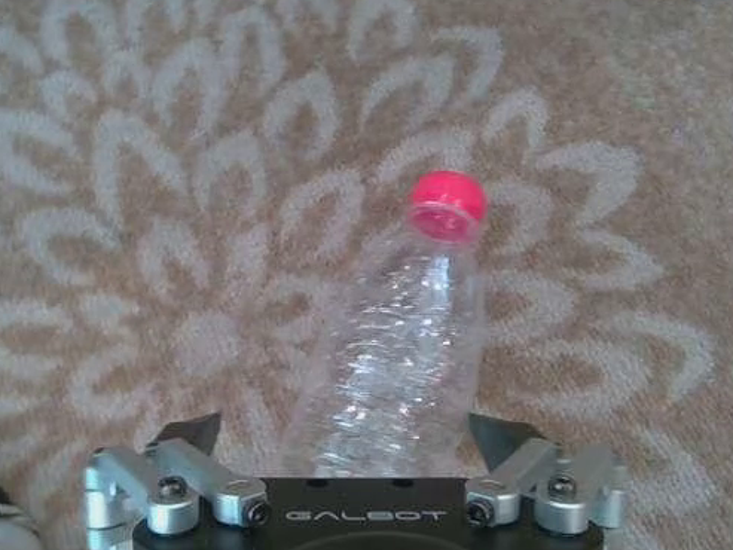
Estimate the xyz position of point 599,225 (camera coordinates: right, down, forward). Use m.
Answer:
(0.114, -0.024, 0.297)

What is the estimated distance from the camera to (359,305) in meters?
0.27

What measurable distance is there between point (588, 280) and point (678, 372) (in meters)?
0.06

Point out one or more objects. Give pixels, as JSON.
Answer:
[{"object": "clear bottle", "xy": [402, 351]}]

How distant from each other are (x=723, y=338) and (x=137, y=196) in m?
0.29

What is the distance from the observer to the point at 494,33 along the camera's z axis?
331mm

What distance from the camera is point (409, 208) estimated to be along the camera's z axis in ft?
0.89

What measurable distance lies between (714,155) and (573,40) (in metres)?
0.10

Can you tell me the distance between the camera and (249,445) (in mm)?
244

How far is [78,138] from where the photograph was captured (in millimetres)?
284

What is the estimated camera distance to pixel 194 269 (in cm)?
26.8

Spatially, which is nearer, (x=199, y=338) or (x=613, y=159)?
(x=199, y=338)

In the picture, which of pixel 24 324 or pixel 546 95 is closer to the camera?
pixel 24 324

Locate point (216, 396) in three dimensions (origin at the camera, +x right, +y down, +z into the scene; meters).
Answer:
(-0.066, 0.053, 0.249)

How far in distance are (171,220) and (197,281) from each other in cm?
3.4

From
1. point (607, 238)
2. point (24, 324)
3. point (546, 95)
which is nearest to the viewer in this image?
point (24, 324)

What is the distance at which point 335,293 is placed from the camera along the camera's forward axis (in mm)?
271

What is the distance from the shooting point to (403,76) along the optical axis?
31.6 cm
